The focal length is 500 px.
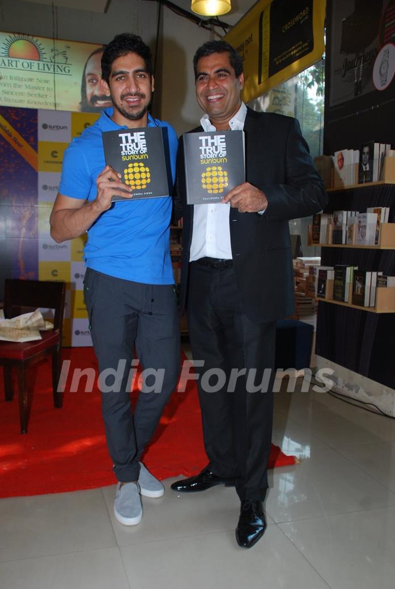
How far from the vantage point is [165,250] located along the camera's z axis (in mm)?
1974

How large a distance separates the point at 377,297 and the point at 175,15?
442 cm

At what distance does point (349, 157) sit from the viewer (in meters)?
3.29

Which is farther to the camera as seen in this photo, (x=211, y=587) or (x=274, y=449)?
(x=274, y=449)

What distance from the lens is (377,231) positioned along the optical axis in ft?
9.98

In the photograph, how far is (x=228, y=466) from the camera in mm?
2172

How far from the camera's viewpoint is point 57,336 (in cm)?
328

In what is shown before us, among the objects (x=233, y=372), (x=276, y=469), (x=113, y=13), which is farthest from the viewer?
(x=113, y=13)

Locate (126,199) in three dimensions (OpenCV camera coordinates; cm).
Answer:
(-24, -32, 169)

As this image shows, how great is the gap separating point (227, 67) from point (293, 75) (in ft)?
8.30

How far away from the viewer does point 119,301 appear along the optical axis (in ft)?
6.13

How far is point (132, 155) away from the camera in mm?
1697

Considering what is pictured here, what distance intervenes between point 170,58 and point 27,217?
255 centimetres

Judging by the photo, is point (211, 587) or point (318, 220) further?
point (318, 220)

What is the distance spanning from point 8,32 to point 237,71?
14.9ft

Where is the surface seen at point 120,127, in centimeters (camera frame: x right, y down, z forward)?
(-29, -63, 188)

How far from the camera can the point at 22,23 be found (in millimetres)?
5420

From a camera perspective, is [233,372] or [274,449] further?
[274,449]

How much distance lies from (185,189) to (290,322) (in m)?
2.33

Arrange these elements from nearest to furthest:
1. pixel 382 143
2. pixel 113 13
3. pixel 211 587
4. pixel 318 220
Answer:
pixel 211 587, pixel 382 143, pixel 318 220, pixel 113 13

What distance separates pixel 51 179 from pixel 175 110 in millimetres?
1818

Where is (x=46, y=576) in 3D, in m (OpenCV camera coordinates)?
(-0.50, 0.93, 1.66)

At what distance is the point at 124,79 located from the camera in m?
1.80
